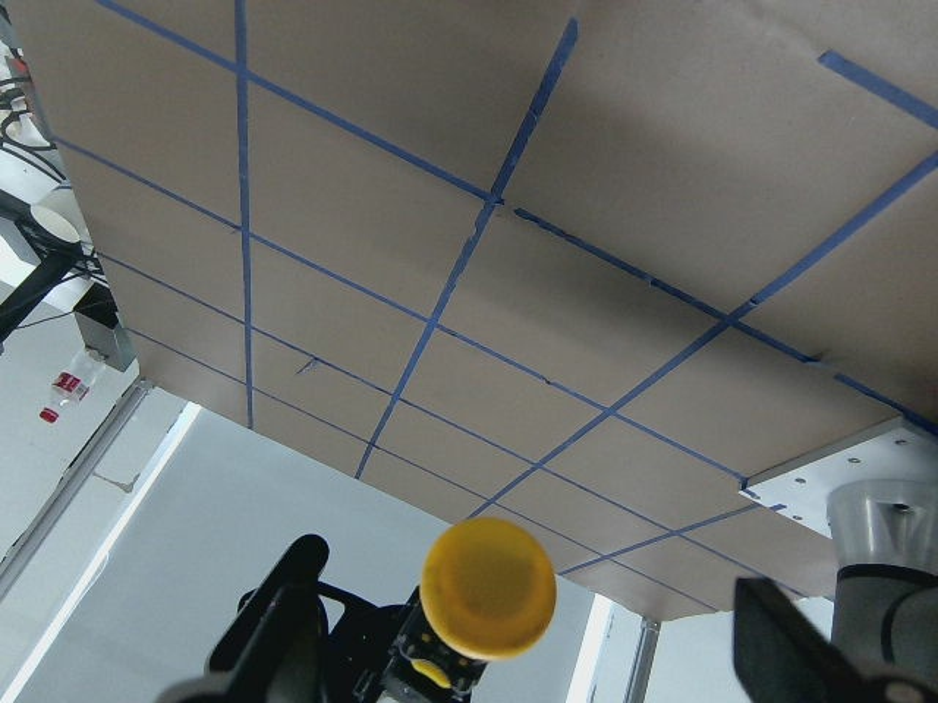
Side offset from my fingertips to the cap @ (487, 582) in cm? 0.7cm left
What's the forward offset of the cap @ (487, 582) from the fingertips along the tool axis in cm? approx. 3.9cm
